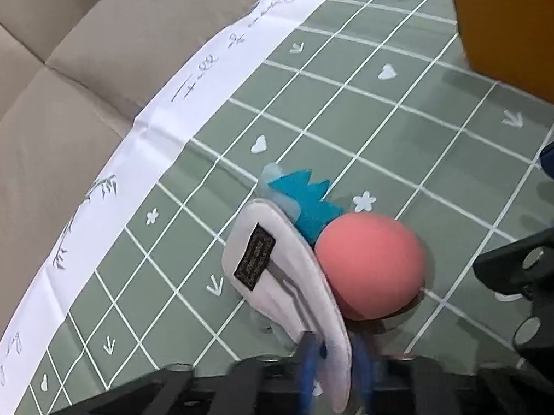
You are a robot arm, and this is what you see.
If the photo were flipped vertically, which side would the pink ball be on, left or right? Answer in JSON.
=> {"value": "right"}
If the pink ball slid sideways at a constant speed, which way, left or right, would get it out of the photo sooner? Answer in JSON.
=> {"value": "right"}
